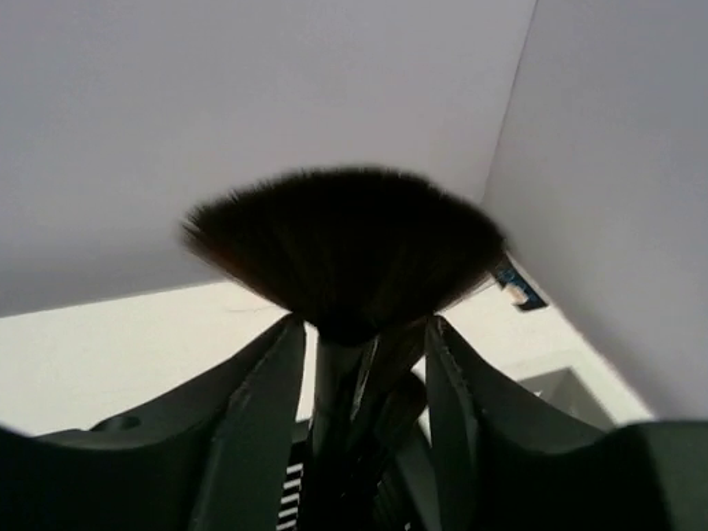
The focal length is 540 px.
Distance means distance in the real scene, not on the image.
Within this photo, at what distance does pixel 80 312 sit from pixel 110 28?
22.7 centimetres

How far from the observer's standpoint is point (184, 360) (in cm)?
42.9

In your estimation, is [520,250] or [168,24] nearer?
[168,24]

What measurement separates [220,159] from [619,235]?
1.164 feet

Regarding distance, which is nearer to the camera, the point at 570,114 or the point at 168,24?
the point at 168,24

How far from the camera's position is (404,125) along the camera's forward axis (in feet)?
1.74

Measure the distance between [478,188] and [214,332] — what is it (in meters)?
0.34

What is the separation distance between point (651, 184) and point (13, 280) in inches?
21.26

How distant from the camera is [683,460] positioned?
0.103ft

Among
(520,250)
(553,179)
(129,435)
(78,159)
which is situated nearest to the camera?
(129,435)

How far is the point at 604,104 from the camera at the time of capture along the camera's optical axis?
0.44 metres

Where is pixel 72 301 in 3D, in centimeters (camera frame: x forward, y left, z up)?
(50.8, 26.0, -3.3)

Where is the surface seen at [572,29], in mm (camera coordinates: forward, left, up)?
(461, -193, 208)

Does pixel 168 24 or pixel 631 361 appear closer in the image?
pixel 168 24

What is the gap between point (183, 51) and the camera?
0.42 metres

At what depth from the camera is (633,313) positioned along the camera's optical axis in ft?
1.47

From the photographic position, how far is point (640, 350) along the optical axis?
1.461 ft

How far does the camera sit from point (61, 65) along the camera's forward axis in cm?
39.5

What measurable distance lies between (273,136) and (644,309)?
0.35 meters

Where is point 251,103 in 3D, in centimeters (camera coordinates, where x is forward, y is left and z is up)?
(46.2, 8.6, 13.7)

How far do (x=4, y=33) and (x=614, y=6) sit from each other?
0.45 m

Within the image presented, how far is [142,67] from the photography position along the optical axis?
0.41 meters

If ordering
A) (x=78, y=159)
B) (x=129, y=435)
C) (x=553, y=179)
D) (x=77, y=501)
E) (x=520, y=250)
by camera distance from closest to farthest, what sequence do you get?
(x=77, y=501) < (x=129, y=435) < (x=78, y=159) < (x=553, y=179) < (x=520, y=250)
